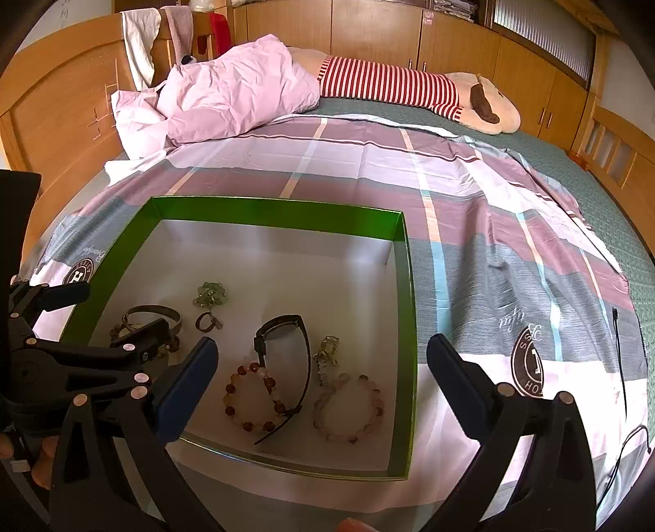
Which is farther away in this picture, pixel (260, 181) or pixel (445, 122)?
pixel (445, 122)
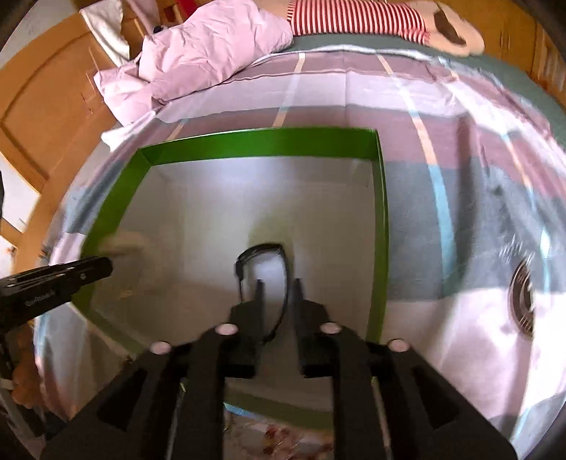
Which is farther away in this picture, pixel (193, 200) or pixel (347, 353)?
pixel (193, 200)
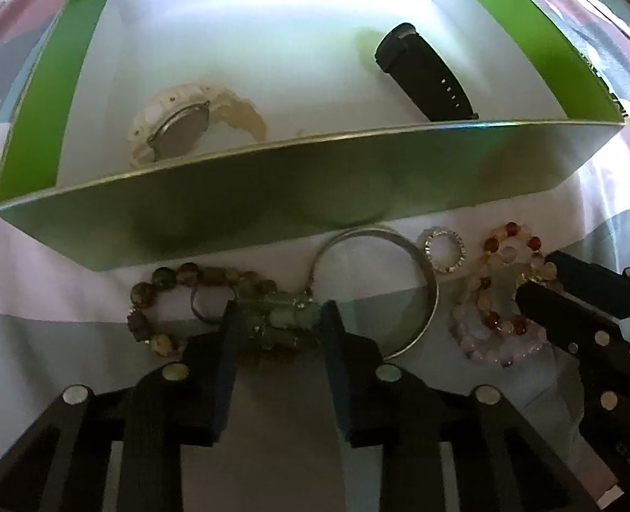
Which is farther away in this picture, pixel (170, 211) or pixel (185, 73)?
pixel (185, 73)
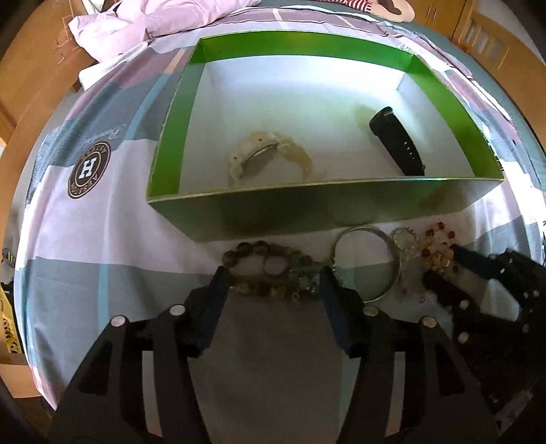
Which is farther away in this picture, pixel (262, 54) or pixel (184, 114)?
pixel (262, 54)
